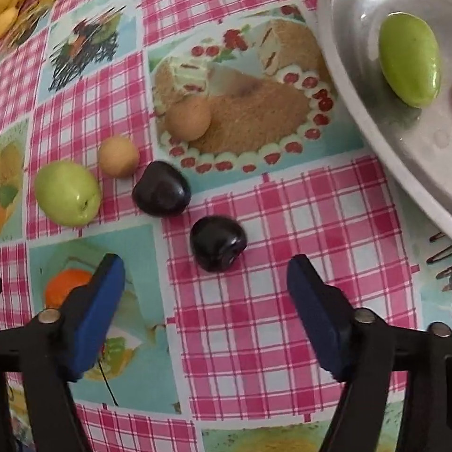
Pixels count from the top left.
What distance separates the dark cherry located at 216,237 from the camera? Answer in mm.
126
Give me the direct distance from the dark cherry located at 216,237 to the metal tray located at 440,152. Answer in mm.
128
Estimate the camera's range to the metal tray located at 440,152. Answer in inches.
4
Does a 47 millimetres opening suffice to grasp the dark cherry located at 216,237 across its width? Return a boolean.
True
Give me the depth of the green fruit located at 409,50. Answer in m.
0.10
